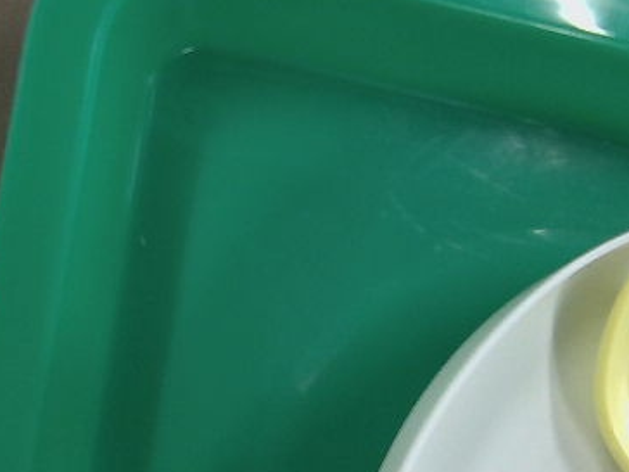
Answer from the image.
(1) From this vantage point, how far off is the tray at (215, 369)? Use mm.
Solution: 179
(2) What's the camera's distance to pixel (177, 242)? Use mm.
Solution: 178
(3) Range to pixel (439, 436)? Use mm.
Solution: 163
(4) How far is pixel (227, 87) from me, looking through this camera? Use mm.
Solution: 182
